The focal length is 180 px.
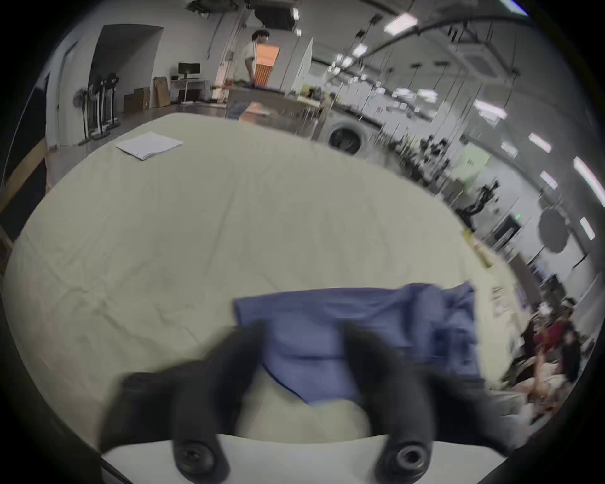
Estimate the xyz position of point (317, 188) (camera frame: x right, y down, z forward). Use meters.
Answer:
(0.035, -0.135, 0.432)

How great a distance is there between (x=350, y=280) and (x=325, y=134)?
1.797 metres

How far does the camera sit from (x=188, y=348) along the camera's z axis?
0.137 meters

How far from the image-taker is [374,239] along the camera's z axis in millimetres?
376

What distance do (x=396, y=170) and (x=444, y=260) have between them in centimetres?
444.9

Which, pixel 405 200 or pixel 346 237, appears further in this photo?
pixel 405 200

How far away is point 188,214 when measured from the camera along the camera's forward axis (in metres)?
0.241

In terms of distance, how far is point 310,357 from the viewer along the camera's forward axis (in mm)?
174

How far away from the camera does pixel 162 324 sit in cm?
13.8

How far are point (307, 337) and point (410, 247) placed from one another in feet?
1.251

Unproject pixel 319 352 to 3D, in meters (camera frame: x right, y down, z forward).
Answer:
(0.019, 0.124, 0.178)

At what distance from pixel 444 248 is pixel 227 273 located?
688 millimetres

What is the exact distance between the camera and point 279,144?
21.92 inches

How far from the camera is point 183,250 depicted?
203 mm

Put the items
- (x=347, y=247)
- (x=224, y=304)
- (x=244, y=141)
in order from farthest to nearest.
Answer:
(x=244, y=141), (x=347, y=247), (x=224, y=304)

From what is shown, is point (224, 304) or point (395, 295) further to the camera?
point (395, 295)

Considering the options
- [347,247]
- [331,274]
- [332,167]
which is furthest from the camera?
[332,167]

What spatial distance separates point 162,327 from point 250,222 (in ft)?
0.651

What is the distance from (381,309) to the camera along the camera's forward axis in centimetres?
24.9

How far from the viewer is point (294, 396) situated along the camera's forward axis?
0.468 feet

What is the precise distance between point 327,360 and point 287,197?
0.301 m

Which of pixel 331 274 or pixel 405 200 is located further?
pixel 405 200

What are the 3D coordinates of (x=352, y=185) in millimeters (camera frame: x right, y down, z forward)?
(153, -177, 526)
